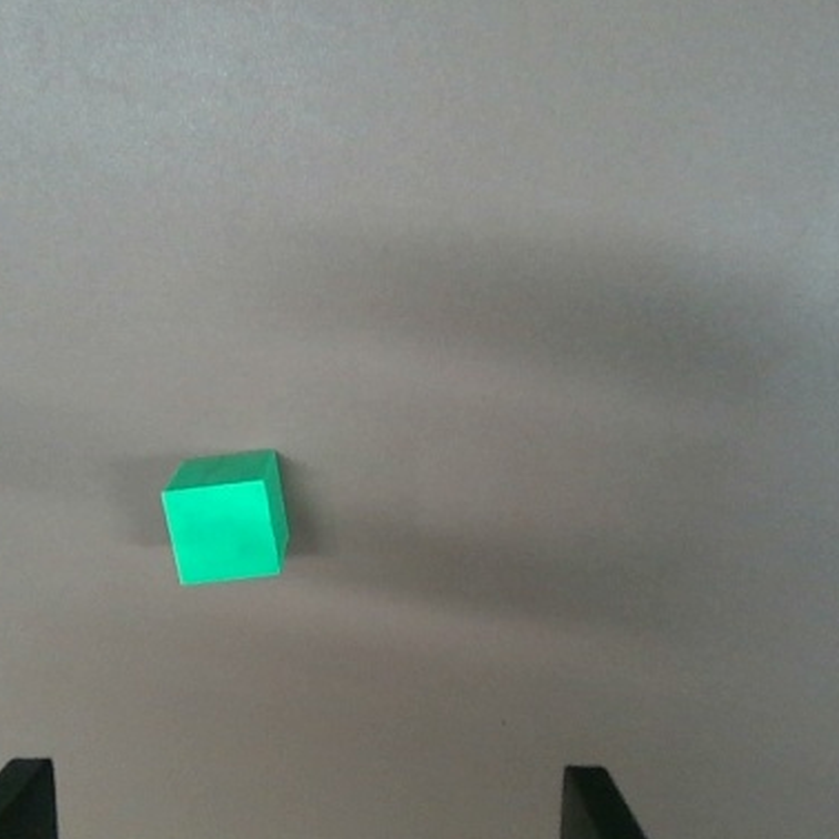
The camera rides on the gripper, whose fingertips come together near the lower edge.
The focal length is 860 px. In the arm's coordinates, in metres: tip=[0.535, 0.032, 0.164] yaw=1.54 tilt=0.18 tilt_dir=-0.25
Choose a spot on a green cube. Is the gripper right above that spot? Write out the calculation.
Green cube: pixel (227, 518)
Where the gripper would land: (353, 544)
Offset right in the image ≈ -0.038 m
Offset up in the image ≈ 0.022 m
Image right, in the arm's axes = (cos(yaw), sin(yaw)) = (cos(1.54), sin(1.54)) = (0.031, 1.000)
Image up, in the arm's axes = (-sin(yaw), cos(yaw)) = (-1.000, 0.031)
Move = offset right * image right + offset up * image up = -0.038 * (0.031, 1.000) + 0.022 * (-1.000, 0.031) = (-0.023, -0.037) m
Goal = tip + move = (0.535, 0.032) + (-0.023, -0.037) = (0.512, -0.005) m
Distance to move = sqrt((-0.023)^2 + (-0.037)^2) = 0.044 m
Lined up (within 0.02 m)? 0.044 >= 0.02, so no
